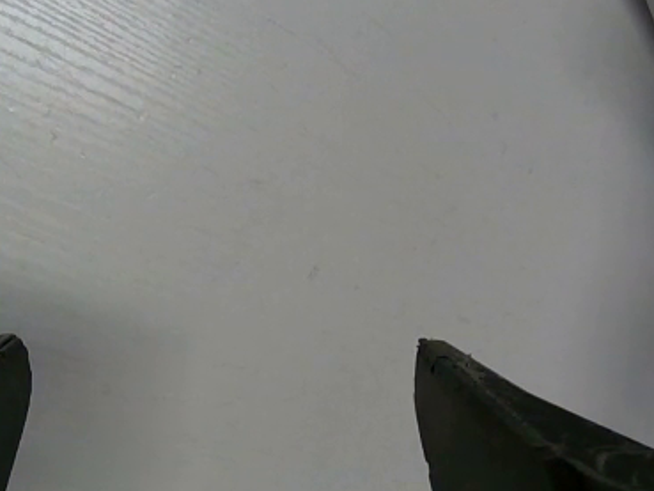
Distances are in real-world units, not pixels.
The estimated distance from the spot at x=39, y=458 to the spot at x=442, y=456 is 16.9 cm.
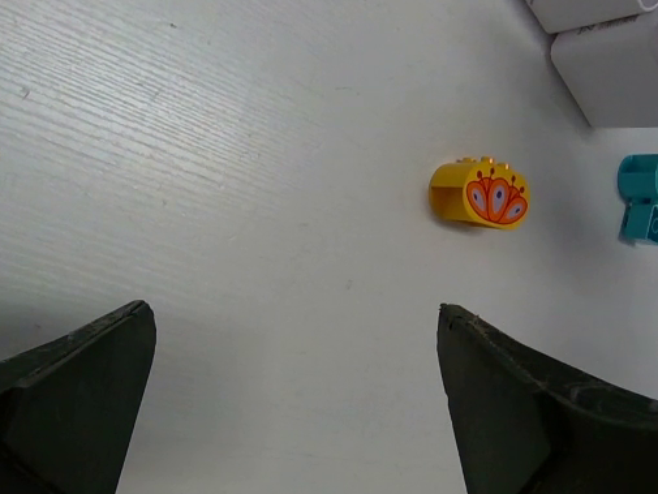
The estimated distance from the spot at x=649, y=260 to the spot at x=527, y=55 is 25.7 cm.
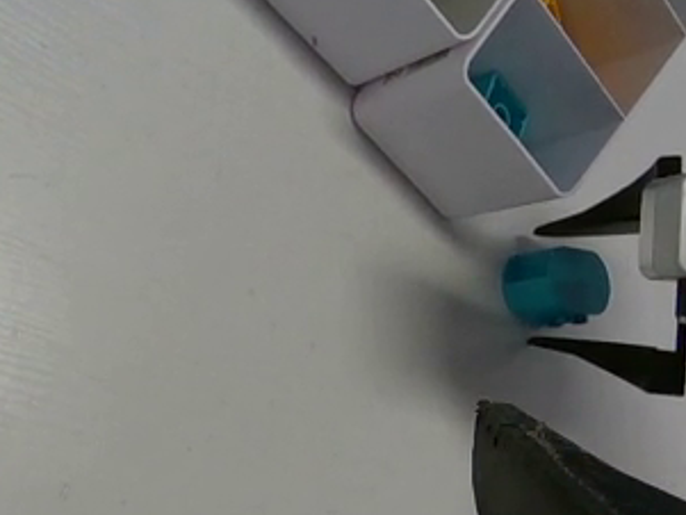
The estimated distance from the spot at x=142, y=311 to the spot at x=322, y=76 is 16.1 cm.
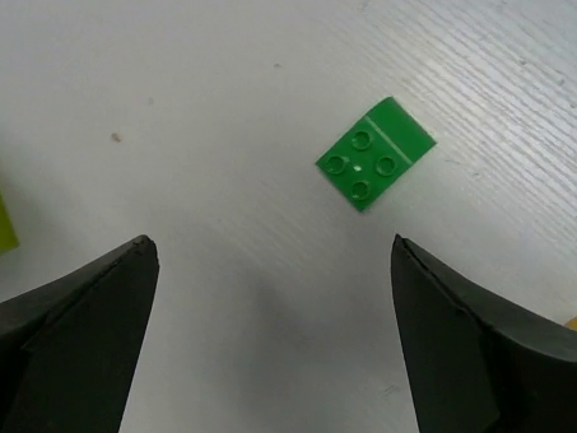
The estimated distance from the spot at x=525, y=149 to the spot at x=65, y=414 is 20.8 cm.
